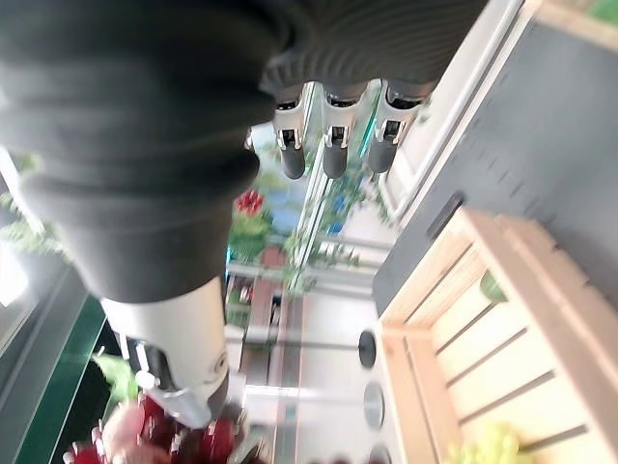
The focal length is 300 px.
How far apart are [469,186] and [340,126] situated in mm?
649

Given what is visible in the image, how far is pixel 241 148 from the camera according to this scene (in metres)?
0.066

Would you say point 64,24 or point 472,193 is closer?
point 64,24

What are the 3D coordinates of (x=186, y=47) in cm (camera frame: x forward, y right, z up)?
(4.7, -1.7, 3.1)

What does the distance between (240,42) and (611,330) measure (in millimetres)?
506

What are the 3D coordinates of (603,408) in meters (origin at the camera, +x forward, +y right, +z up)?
(0.297, 0.308, -0.161)

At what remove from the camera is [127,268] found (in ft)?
0.253

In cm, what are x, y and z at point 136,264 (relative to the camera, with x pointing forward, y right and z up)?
(7.7, -4.0, -0.4)

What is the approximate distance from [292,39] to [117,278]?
0.232ft

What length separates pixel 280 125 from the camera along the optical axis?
0.159m

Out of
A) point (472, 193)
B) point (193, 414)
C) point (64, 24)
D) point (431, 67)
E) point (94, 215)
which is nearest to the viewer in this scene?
point (64, 24)

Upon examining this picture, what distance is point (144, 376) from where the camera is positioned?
10.9 cm

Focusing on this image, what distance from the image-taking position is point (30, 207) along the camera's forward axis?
0.061 metres

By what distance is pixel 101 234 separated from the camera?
66mm

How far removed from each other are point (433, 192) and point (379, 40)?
33.71 inches

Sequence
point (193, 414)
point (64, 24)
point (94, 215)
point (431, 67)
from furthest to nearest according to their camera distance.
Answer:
point (193, 414), point (431, 67), point (94, 215), point (64, 24)

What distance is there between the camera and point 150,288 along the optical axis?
0.085m

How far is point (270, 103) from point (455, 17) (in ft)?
0.160

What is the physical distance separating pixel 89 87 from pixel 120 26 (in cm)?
1.0

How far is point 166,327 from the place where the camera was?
0.317 feet

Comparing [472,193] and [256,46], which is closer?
[256,46]

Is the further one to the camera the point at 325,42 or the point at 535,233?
the point at 535,233

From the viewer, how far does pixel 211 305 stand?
104 millimetres
